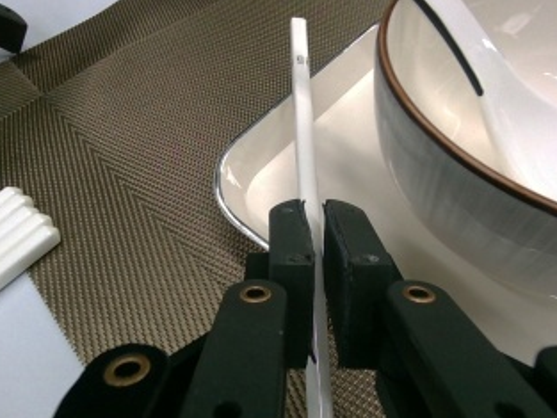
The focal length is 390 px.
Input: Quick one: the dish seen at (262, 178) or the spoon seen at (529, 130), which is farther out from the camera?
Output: dish
